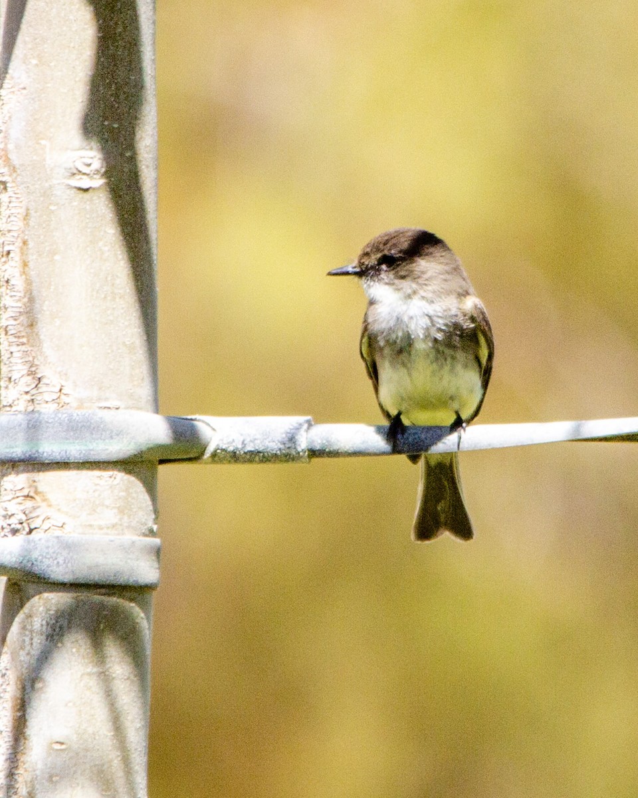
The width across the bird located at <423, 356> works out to 0.058 meters.
